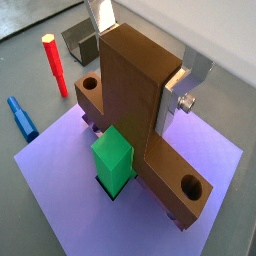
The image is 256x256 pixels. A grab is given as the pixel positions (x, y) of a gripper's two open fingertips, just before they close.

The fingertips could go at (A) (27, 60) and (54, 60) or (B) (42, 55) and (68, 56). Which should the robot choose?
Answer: B

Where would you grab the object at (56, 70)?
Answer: [[42, 62], [65, 54]]

